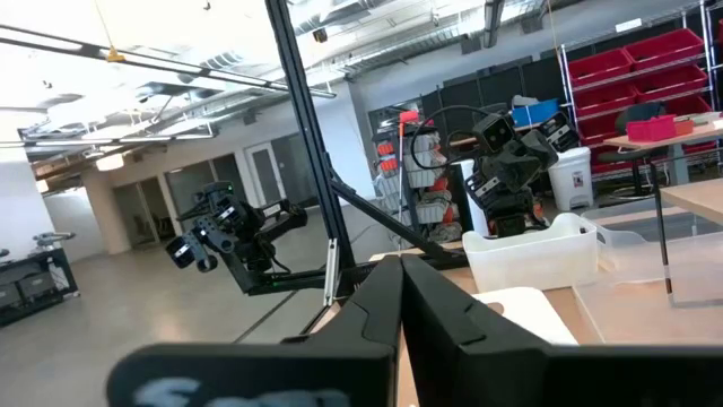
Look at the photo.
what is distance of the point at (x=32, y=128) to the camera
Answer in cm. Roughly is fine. Roughly 412 cm from the viewpoint.
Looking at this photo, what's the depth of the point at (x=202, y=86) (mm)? Depth: 4297 mm.
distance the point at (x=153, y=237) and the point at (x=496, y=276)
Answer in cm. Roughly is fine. Best guess: 530 cm.
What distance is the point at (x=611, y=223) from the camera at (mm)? 699 mm from the camera.
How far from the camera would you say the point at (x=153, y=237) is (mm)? 4894 mm, roughly.
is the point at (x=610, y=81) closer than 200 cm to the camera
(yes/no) no
